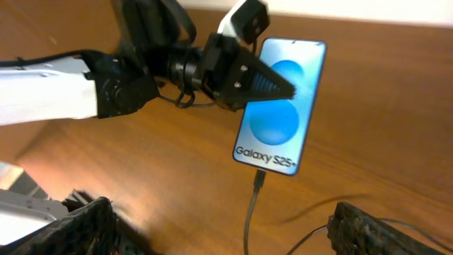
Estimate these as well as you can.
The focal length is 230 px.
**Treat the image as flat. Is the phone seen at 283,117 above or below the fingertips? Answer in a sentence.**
The phone seen at 283,117 appears above the fingertips in the image.

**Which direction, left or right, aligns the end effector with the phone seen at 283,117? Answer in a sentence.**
Relative to the end effector, the phone seen at 283,117 falls on the right.

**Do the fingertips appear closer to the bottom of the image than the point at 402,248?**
No.

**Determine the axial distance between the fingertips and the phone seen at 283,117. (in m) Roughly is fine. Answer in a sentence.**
In the gripper's forward direction, the gap from the tips to the phone seen at 283,117 measures 0.17 meters.

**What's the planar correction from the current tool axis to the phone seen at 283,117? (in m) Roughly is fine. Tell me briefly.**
Move 0.07 meters to the right and 0.03 meters down.

